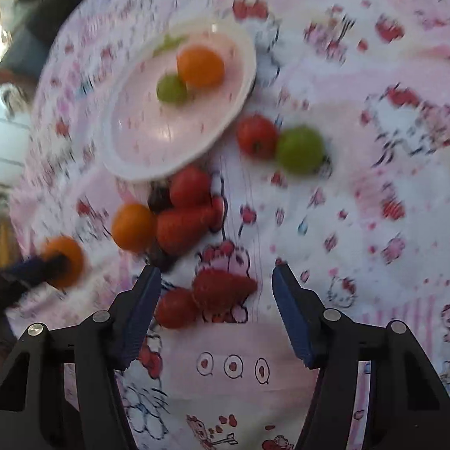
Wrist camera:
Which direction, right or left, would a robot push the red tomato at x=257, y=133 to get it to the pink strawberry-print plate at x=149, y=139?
Left.
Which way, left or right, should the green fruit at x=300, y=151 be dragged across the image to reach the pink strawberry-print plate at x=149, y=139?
Left.
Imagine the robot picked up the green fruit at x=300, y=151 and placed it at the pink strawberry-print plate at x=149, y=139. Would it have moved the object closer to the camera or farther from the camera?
Farther.
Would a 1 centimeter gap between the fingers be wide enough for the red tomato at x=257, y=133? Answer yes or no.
No.
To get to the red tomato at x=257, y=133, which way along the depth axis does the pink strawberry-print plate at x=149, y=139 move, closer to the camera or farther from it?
Closer.
